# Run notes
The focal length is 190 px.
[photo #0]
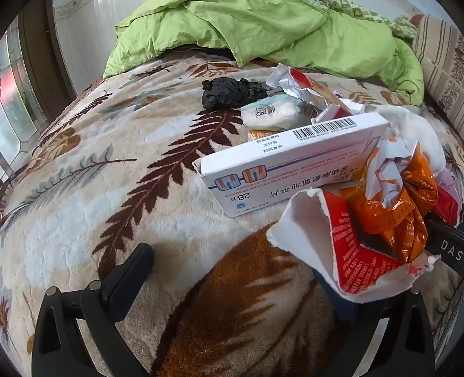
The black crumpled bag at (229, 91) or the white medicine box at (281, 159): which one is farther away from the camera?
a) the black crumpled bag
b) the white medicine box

a

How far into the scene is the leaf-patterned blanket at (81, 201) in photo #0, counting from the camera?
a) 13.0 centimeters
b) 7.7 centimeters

a

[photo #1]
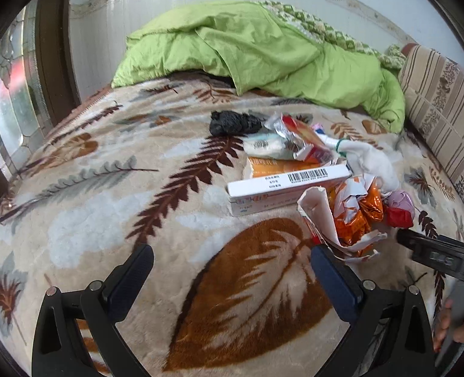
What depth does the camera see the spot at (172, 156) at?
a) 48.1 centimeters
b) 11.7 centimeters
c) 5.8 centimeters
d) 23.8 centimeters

d

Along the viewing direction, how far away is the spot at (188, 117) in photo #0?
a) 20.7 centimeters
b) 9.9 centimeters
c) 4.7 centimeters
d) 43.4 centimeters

a

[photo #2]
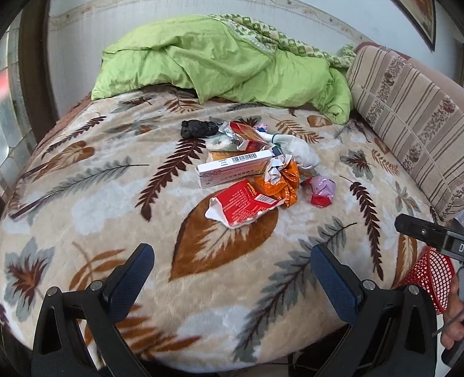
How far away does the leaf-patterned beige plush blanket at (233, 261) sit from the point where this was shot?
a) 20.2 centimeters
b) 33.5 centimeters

a

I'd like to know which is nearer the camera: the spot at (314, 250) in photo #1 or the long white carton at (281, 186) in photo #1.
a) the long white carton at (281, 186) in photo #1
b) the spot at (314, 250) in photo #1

b

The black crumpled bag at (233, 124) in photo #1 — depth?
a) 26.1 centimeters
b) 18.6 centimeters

a

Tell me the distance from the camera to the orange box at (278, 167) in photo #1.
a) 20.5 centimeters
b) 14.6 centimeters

a

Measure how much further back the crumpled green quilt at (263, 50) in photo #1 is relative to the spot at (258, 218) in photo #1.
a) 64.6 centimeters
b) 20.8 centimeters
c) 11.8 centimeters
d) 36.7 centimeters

b

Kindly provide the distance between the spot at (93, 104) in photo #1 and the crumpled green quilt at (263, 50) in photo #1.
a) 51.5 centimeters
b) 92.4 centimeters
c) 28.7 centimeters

a

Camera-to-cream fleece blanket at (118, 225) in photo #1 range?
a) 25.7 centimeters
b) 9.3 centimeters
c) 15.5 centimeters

c

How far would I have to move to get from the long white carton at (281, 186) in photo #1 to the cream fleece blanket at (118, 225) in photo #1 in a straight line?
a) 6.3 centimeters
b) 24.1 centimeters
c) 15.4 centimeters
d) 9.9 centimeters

c

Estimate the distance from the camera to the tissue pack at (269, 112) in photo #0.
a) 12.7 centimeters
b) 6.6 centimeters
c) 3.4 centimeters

a

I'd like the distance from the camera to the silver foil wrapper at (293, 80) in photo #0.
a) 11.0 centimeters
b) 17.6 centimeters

a

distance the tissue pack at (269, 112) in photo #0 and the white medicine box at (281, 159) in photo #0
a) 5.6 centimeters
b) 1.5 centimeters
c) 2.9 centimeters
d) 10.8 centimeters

a

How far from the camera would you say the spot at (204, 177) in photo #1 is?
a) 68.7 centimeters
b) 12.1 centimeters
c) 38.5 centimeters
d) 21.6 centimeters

d

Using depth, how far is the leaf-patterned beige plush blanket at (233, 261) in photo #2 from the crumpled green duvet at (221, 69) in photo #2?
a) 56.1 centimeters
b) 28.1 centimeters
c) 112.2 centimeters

a

